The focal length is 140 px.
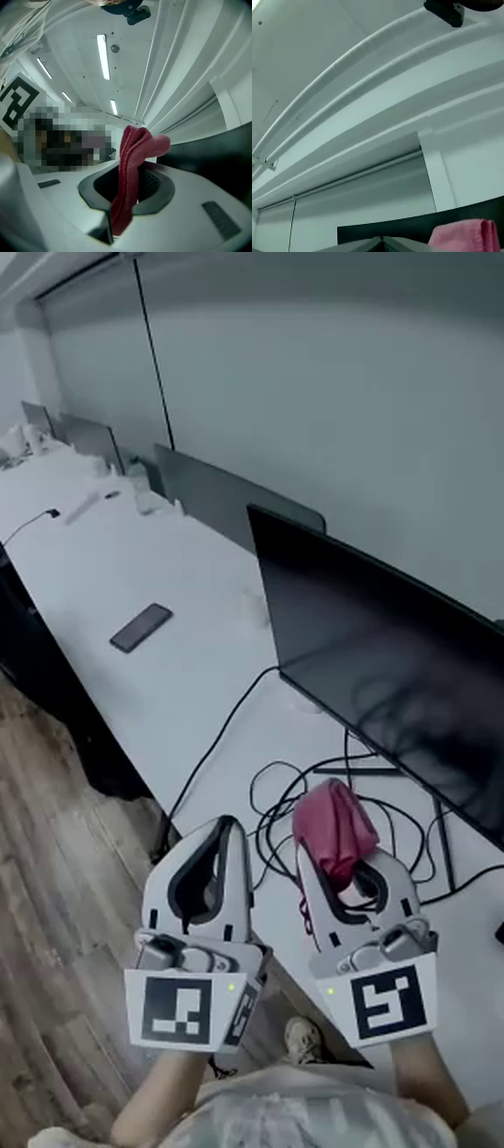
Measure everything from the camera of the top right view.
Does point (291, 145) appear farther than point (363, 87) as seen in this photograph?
Yes

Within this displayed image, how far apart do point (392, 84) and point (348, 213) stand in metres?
1.114

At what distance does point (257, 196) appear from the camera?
2011mm

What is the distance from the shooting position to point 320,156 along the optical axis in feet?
4.339

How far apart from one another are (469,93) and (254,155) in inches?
84.62

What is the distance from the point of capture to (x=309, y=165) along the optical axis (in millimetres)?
1406

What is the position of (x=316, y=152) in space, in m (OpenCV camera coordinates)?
(-0.600, 0.232, 1.289)

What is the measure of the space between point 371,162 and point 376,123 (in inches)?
12.42

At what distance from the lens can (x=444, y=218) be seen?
26.8 centimetres

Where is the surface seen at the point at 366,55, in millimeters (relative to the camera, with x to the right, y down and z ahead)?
(-60, -390, 786)

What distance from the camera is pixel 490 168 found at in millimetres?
547

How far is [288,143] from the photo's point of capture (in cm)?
122.1

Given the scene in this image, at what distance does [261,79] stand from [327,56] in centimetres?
111.0

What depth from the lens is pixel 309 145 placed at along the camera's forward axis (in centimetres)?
138.7

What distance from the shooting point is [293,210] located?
1451 mm

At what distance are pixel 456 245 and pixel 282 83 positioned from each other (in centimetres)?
253.6

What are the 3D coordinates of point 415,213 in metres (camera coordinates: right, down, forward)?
(0.238, 0.526, 0.738)

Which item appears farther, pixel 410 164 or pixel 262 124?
pixel 262 124

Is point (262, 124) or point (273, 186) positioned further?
point (262, 124)

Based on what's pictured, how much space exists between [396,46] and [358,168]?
1386 millimetres

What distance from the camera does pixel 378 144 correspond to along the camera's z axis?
1006mm

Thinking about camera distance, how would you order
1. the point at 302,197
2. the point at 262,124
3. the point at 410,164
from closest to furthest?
the point at 410,164 → the point at 302,197 → the point at 262,124

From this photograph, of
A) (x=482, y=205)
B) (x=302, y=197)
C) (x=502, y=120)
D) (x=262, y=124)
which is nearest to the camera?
(x=482, y=205)
